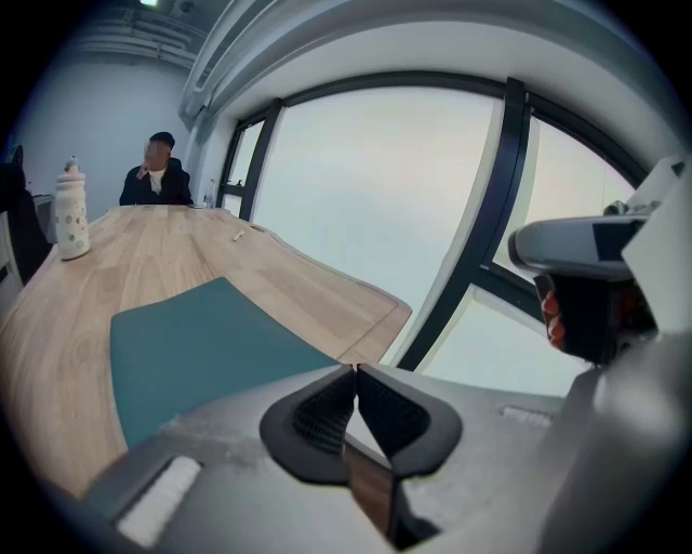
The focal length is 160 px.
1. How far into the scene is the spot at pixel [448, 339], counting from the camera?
Approximately 621 mm
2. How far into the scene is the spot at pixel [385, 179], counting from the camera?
Approximately 672 mm
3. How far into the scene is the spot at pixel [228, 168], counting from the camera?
Approximately 1420 mm
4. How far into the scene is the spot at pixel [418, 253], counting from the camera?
Approximately 652 mm
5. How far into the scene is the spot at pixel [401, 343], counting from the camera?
Approximately 702 mm
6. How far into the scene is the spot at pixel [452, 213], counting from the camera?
Approximately 558 mm
